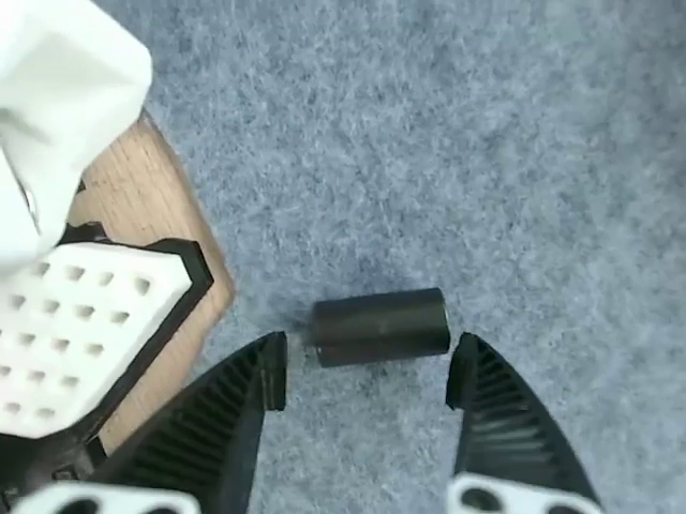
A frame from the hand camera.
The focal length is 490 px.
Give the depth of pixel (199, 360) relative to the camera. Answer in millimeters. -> 139 millimeters.
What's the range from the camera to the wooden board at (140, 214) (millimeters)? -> 139 millimeters.
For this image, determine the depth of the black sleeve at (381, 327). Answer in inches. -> 4.8 inches.
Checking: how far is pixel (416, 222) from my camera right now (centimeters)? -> 13.3 centimeters.
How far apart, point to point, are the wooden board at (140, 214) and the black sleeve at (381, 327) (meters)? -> 0.075 meters.
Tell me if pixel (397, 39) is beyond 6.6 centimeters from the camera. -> Yes.
